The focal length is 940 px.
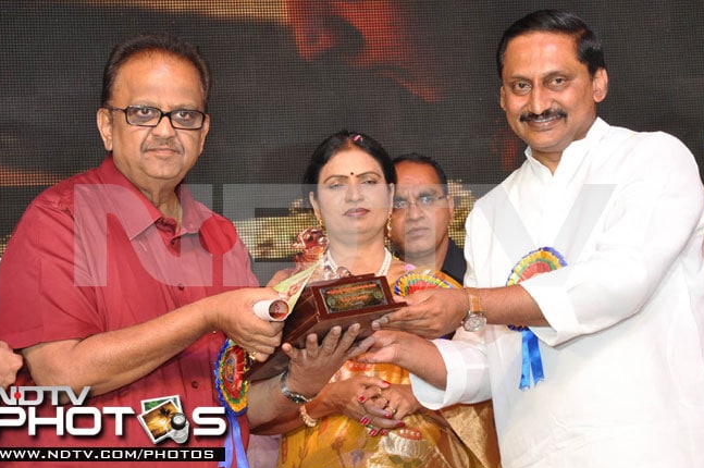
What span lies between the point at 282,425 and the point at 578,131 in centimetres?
121

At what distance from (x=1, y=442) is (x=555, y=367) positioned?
4.46 ft

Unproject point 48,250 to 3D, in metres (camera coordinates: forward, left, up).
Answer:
(2.06, 0.67, -0.04)

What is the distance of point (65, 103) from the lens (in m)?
3.90

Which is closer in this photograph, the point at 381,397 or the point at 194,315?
the point at 194,315

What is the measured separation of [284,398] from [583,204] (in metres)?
0.94

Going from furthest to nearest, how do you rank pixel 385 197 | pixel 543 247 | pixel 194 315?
1. pixel 385 197
2. pixel 543 247
3. pixel 194 315

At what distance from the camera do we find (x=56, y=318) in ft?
6.65

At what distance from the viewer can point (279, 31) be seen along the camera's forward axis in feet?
13.3

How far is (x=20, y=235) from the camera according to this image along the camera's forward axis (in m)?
2.10

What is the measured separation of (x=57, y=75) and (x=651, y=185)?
102 inches

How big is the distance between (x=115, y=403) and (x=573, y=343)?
1134 millimetres

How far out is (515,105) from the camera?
2.61 meters

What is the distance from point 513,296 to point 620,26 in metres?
2.29

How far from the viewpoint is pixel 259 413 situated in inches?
98.9

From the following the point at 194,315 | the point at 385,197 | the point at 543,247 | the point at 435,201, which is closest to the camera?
the point at 194,315

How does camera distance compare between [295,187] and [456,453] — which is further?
[295,187]

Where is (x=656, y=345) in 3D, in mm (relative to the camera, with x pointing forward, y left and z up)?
(2317, -753, -276)

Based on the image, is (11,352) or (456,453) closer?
(11,352)

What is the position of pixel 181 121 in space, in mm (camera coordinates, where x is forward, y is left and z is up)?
(2306, 421, 278)

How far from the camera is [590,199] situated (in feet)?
7.99

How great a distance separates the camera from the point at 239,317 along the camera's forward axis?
79.7 inches

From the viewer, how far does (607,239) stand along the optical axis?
229 centimetres
